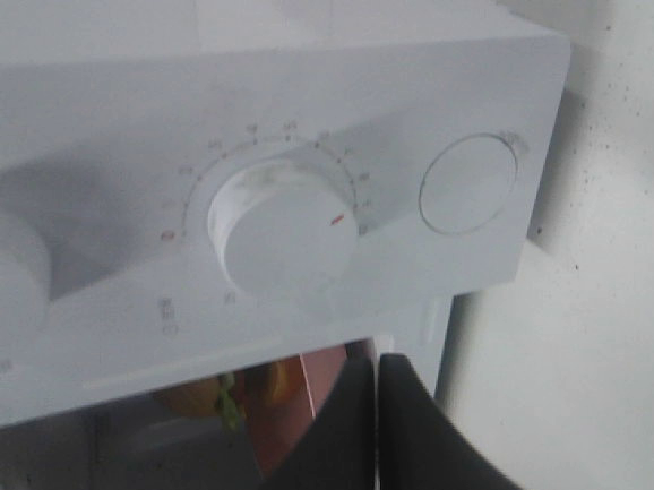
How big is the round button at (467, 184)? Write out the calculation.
Actual size ≈ 3.4 cm
Edges: (443, 233), (492, 135)
Apparent size = √((492 - 443)² + (233 - 135)²) = 110 px
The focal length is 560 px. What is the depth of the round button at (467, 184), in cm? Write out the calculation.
Distance from the camera = focal length × actual size / apparent size = 560 × 3.4 / 110 = 17.3 cm
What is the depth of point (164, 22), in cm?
13.9
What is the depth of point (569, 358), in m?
0.204
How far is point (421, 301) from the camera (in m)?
0.195
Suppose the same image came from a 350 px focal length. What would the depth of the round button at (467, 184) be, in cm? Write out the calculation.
Distance from the camera = focal length × actual size / apparent size = 350 × 3.4 / 110 = 10.8 cm
